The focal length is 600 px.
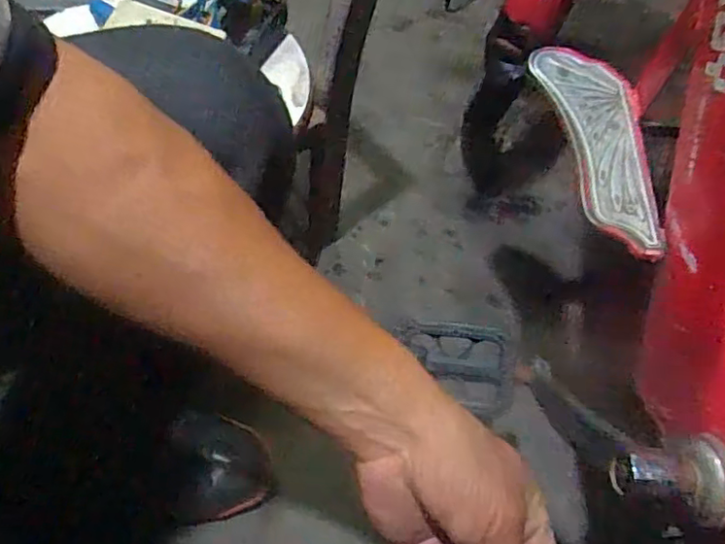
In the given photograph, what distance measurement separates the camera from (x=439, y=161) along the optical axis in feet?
2.827

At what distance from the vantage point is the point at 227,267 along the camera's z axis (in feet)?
0.813

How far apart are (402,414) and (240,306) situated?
9.2 cm

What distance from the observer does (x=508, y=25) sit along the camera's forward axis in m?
0.581

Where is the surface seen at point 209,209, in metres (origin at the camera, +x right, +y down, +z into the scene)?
(-0.064, -0.026, 0.251)

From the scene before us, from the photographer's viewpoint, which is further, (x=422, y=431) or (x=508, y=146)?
(x=508, y=146)

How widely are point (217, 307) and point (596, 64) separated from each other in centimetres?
37.2

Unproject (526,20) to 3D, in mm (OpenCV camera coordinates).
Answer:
(155, -238, 569)

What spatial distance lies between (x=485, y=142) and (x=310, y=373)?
67.0 cm

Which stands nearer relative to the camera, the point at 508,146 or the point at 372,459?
the point at 372,459

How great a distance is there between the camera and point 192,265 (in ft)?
0.796

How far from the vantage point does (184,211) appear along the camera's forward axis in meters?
0.241

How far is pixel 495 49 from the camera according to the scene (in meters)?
0.607

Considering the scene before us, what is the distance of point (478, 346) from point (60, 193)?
323 mm

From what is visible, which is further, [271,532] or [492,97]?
[492,97]

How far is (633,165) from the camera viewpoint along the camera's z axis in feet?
1.395

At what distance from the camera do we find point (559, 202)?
818 millimetres

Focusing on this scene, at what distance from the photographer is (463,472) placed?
268 millimetres

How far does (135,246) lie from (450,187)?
0.649 metres

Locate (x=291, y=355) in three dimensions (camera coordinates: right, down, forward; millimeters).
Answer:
(-32, 37, 268)

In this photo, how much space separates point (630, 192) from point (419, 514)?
0.864 feet

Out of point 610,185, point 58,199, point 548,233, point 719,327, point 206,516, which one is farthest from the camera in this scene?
point 548,233

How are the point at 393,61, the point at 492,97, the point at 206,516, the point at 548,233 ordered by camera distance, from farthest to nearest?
the point at 393,61 → the point at 492,97 → the point at 548,233 → the point at 206,516
